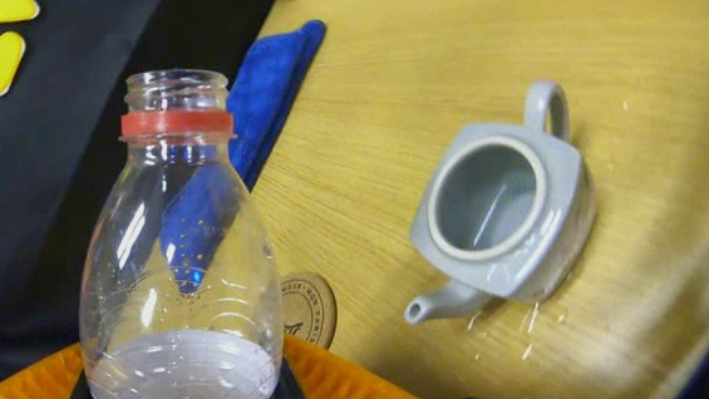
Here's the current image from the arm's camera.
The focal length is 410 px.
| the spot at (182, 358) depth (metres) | 0.08 |
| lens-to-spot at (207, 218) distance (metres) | 0.08 |
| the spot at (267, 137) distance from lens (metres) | 0.40 |
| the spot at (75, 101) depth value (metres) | 0.43 |
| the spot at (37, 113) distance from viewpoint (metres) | 0.41 |
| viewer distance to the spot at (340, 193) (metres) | 0.30 |
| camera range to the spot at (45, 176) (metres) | 0.44 |
